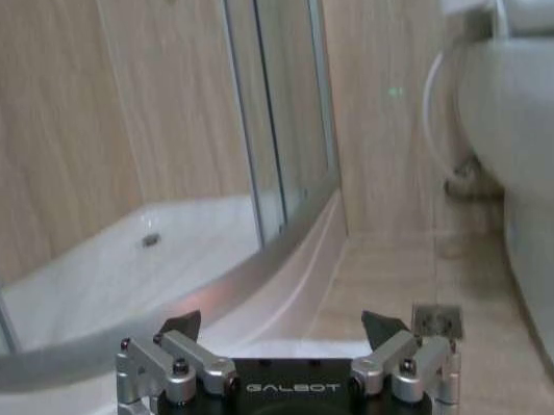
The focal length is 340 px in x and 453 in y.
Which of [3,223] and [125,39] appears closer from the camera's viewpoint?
[3,223]

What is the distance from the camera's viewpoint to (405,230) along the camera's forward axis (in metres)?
1.077

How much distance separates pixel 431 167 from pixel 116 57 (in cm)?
120.3

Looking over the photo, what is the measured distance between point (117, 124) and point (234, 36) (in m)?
0.883

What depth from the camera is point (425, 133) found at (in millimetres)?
973

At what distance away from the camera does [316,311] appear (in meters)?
0.843

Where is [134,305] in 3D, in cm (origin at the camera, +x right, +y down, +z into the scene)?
(-37.1, 19.1, 86.3)

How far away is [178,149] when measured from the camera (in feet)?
4.323

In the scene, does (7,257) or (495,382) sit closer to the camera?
(495,382)

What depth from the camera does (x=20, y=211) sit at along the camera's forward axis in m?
1.003

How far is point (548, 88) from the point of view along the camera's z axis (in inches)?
16.55

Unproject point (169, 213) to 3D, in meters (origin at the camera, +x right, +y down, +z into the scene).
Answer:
(-0.433, 0.018, 1.337)

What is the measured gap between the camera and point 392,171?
1043 millimetres

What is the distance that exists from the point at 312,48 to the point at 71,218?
92.8cm

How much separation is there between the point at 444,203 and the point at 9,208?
50.91 inches

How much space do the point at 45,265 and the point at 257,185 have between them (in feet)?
2.662

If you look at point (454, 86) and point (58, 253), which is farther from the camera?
point (58, 253)

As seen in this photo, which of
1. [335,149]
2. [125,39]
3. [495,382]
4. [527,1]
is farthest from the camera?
[125,39]

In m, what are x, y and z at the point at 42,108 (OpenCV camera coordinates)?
(-0.777, -0.246, 1.081)

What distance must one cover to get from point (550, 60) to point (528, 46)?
43mm

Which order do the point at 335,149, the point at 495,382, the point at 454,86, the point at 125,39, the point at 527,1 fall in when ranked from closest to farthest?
1. the point at 527,1
2. the point at 495,382
3. the point at 454,86
4. the point at 335,149
5. the point at 125,39

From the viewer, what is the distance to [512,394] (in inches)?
22.58

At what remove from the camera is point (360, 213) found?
43.94 inches
